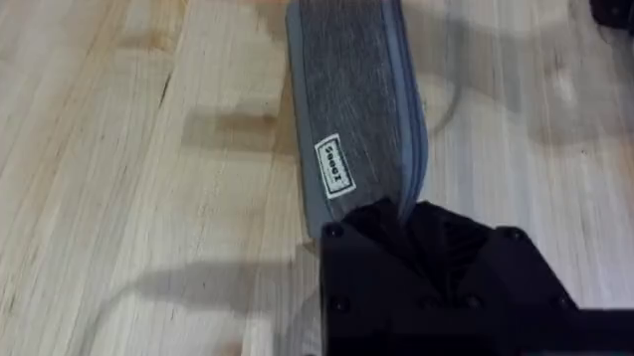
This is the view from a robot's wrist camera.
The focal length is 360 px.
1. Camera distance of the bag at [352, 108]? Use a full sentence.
The photo places the bag at [352, 108] at a depth of 8.5 inches.
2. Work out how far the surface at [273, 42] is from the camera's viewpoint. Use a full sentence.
Along the camera's viewing axis, the surface at [273, 42] is 12.1 inches out.
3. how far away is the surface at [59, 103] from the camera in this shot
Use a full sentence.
Along the camera's viewing axis, the surface at [59, 103] is 10.6 inches out.
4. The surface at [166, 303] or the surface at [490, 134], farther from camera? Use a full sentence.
Seen from the camera, of the surface at [166, 303] and the surface at [490, 134] the further one is the surface at [490, 134].
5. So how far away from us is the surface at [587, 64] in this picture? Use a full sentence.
The camera depth at the surface at [587, 64] is 13.4 inches.
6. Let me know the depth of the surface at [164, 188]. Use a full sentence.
In this image, the depth of the surface at [164, 188] is roughly 10.1 inches.
